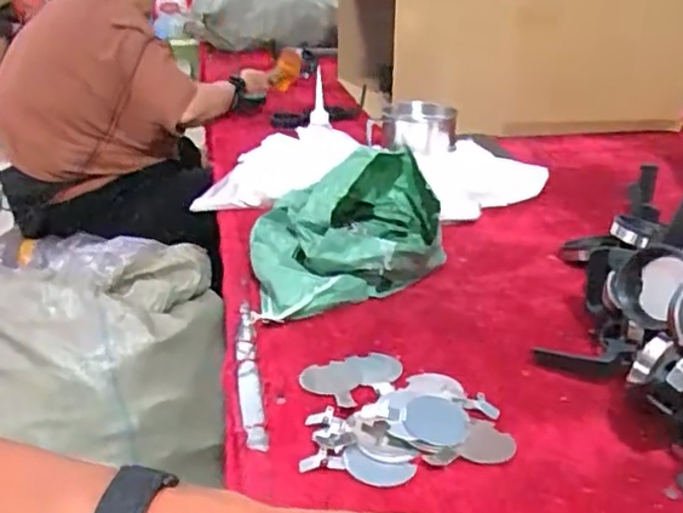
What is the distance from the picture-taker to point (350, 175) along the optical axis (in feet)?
2.62

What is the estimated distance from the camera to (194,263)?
1.14 metres

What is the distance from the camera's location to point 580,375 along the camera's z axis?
2.148 ft

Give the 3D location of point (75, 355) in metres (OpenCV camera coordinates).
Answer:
(-0.381, 0.142, 0.998)

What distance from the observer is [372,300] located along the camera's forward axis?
2.608 feet

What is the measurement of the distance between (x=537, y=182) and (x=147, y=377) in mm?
675

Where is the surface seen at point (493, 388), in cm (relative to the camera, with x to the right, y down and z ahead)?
(14.1, 12.2, 63.9)

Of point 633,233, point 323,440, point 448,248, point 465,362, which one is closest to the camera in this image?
point 323,440

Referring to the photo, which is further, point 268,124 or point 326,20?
point 326,20

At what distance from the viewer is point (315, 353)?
687 mm

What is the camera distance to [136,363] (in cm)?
102.5

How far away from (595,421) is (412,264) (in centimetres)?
25.8

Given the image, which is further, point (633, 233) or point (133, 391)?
point (133, 391)

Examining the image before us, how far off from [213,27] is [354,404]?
2.40 m

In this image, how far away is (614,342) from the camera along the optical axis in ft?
2.11

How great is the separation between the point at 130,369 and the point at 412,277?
46.2 centimetres

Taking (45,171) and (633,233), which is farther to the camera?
(45,171)

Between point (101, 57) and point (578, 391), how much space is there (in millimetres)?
1405

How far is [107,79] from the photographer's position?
1660mm

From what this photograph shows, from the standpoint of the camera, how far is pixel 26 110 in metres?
1.61

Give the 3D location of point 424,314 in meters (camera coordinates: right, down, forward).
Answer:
(0.094, 0.066, 0.779)

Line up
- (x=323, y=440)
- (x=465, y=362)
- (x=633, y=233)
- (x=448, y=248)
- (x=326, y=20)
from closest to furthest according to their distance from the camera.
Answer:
(x=323, y=440) → (x=465, y=362) → (x=633, y=233) → (x=448, y=248) → (x=326, y=20)

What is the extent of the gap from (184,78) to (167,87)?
4.8cm
